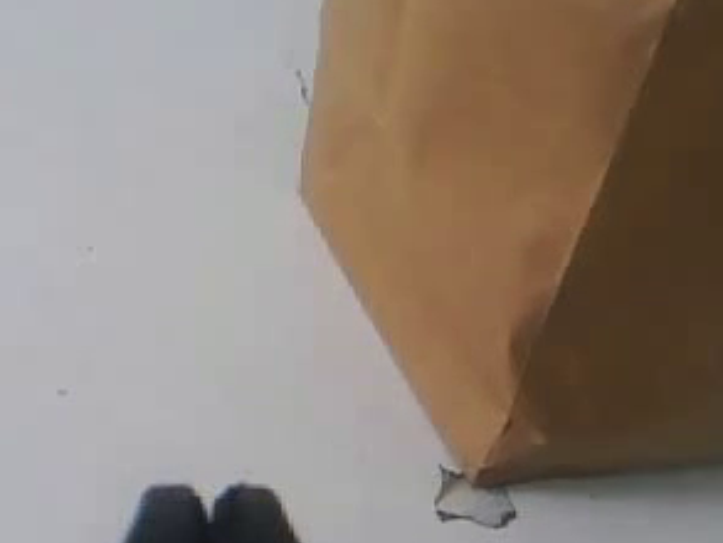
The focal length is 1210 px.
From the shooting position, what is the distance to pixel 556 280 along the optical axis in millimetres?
282

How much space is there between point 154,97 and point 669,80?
0.843 ft

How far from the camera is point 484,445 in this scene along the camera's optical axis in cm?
31.3

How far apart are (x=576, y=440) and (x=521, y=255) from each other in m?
0.05

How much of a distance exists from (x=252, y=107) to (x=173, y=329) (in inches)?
5.45

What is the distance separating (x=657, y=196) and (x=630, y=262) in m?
0.02

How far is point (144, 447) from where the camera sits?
316 millimetres

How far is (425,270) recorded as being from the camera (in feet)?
1.08

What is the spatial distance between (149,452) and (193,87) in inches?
7.92

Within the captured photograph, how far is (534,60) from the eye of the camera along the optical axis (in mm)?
272

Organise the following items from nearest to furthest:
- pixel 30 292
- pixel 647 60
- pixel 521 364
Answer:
pixel 647 60, pixel 521 364, pixel 30 292

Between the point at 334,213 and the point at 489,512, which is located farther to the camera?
the point at 334,213

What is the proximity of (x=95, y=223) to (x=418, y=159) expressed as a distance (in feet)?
0.42

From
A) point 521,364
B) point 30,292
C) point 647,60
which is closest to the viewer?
point 647,60

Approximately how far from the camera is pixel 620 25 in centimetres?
25.2

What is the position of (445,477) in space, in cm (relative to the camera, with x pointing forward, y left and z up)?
(32.1, -2.1, -5.3)

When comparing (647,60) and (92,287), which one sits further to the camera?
(92,287)

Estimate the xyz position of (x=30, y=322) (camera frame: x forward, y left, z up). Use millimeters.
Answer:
(350, 97, -15)

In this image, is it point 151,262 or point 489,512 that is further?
point 151,262

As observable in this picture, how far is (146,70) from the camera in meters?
0.48

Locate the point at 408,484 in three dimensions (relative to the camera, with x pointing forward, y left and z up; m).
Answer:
(0.317, -0.012, -0.055)

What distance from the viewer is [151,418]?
0.33 meters

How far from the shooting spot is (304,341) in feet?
1.17
